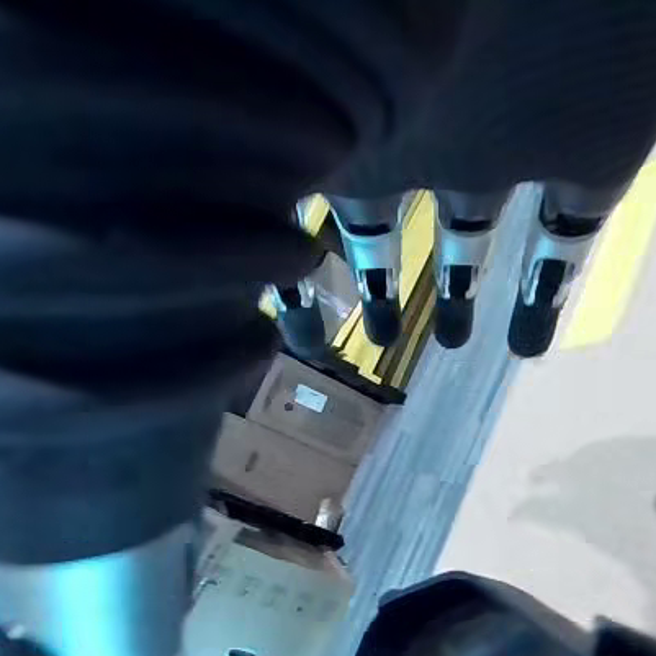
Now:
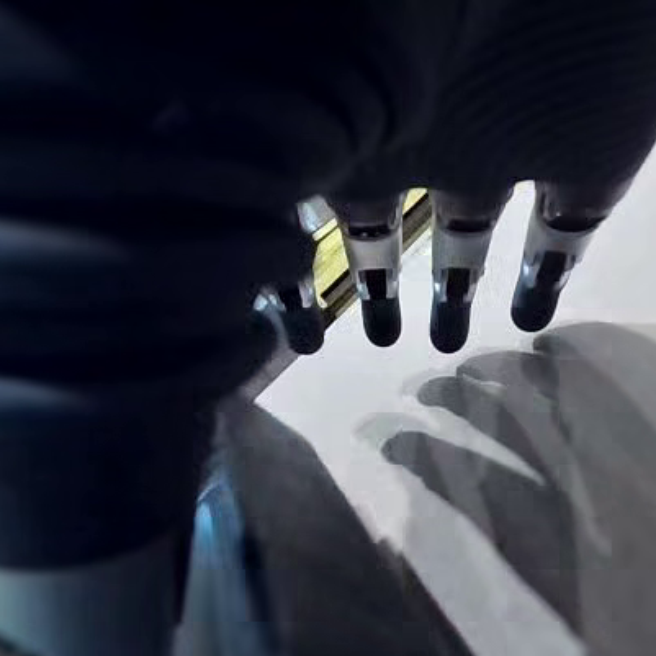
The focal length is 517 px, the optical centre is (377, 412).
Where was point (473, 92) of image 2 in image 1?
on the gripper
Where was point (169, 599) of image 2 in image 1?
on the gripper
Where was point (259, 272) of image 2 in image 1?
on the gripper
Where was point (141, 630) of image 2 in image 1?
on the gripper
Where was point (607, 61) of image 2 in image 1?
on the gripper
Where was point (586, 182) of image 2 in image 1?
on the gripper
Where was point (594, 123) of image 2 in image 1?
on the gripper
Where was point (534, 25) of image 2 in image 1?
on the gripper
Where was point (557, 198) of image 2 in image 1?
on the gripper
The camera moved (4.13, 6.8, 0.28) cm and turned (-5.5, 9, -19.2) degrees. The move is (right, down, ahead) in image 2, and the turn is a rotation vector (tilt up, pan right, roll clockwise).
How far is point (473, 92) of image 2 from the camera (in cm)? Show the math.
In image 1: it moves with the camera, so can't triangulate
Depth ≈ 6.9 cm
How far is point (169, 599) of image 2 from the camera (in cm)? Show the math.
In image 1: it moves with the camera, so can't triangulate
Depth ≈ 7.2 cm
